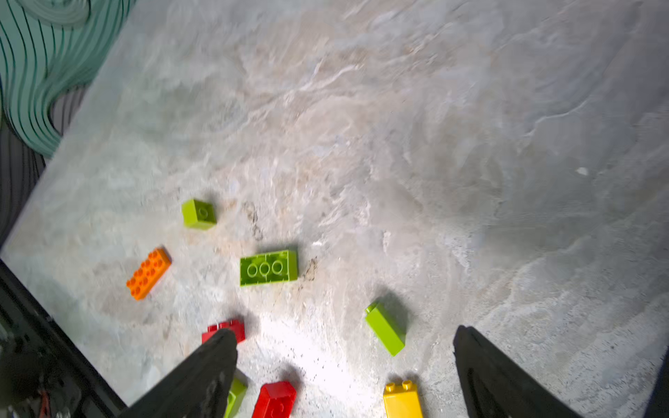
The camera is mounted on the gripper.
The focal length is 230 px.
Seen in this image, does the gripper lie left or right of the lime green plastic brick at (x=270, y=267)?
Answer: right
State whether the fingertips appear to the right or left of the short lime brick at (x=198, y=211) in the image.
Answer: right
